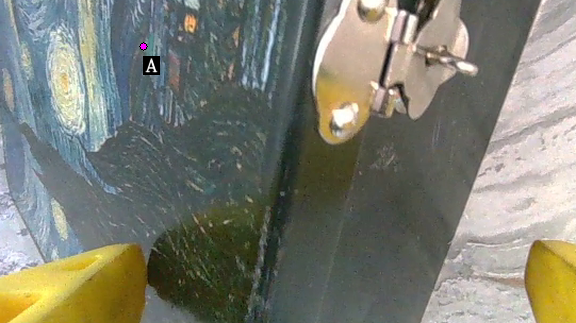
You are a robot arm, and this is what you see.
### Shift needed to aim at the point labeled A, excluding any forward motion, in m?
left 0.038 m / up 0.048 m

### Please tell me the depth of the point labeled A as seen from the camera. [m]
about 0.082 m

